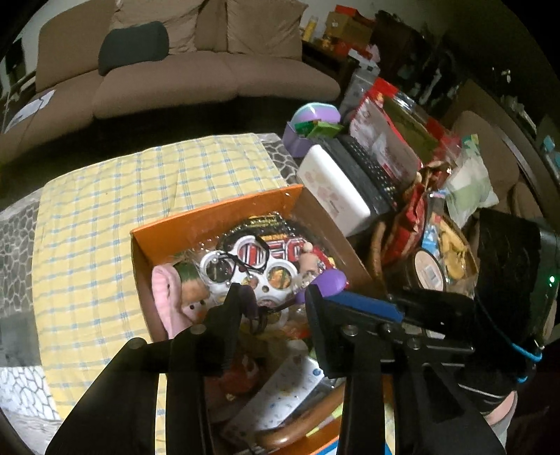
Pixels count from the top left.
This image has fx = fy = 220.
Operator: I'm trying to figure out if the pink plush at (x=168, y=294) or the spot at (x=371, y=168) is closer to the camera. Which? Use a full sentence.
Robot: Of the pink plush at (x=168, y=294) and the spot at (x=371, y=168), the lower depth value goes to the pink plush.
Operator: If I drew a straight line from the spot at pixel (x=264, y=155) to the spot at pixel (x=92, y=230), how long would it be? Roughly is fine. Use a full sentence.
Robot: In the real scene, the spot at pixel (x=264, y=155) and the spot at pixel (x=92, y=230) are separated by 38 centimetres, point to point.
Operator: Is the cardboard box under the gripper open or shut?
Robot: Open
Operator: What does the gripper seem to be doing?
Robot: Picking up or placing items in a box
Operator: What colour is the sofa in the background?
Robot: Brown
